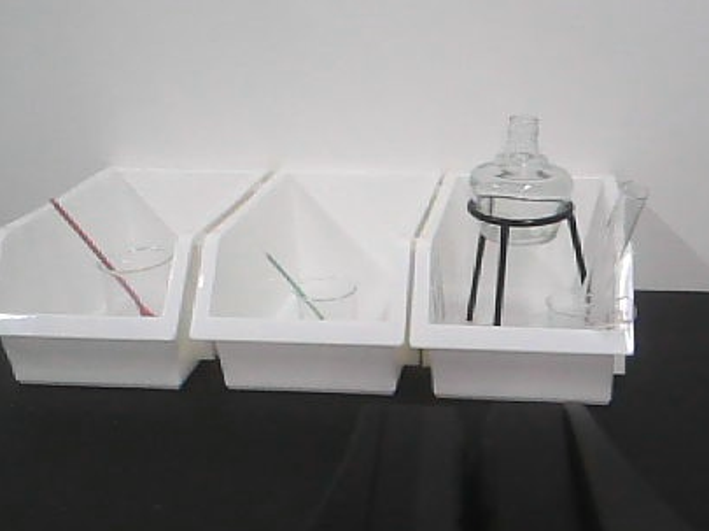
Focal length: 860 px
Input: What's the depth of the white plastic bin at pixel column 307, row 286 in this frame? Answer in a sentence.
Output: It's roughly 68.8 cm from the lens.
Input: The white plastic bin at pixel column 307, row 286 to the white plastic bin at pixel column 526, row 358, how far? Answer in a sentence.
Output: They're about 19.4 cm apart.
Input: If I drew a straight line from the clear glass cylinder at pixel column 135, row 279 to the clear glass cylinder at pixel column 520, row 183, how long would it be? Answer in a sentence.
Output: I get 32.4 cm.
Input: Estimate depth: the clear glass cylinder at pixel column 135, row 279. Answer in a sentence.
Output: The depth is 70.3 cm.
